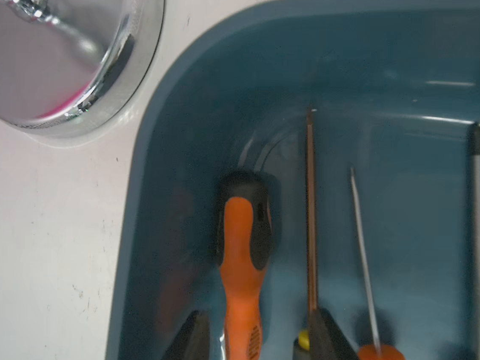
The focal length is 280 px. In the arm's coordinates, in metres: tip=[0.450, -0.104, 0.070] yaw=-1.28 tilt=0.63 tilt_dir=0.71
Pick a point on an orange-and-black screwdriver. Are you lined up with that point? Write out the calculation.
Orange-and-black screwdriver: at (243, 256)
Spot straight below the gripper: (262, 282)
Offset right in the image: about -0.007 m
Offset up in the image: about 0.011 m
Image right, in the arm's axes = (cos(yaw), sin(yaw)) = (cos(-1.28), sin(-1.28)) = (0.287, -0.958)
Image up, in the arm's axes = (-sin(yaw), cos(yaw)) = (0.958, 0.287)
Move = offset right * image right + offset up * image up = -0.007 * (0.287, -0.958) + 0.011 * (0.958, 0.287) = (0.009, 0.010) m
Goal = tip + move = (0.450, -0.104) + (0.009, 0.010) = (0.459, -0.094) m
Length of the move = sqrt(0.009^2 + 0.010^2) = 0.013 m
Lined up (within 0.02 m)? 0.013 < 0.02, so yes
